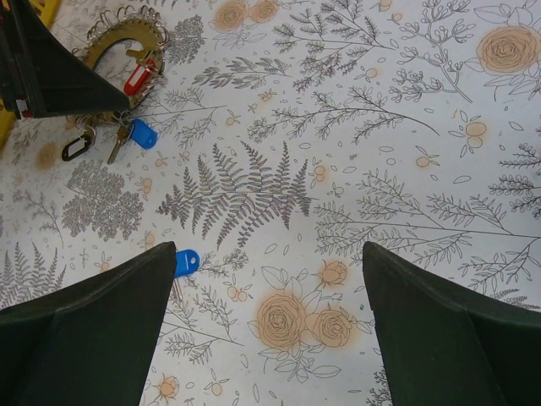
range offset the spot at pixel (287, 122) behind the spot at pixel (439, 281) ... 20.0 centimetres.
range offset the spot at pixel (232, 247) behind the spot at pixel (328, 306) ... 4.2 centimetres.
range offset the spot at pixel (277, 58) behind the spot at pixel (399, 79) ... 5.0 centimetres.
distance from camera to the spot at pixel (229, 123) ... 32.2 centimetres.
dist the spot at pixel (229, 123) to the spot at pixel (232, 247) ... 12.1 centimetres.
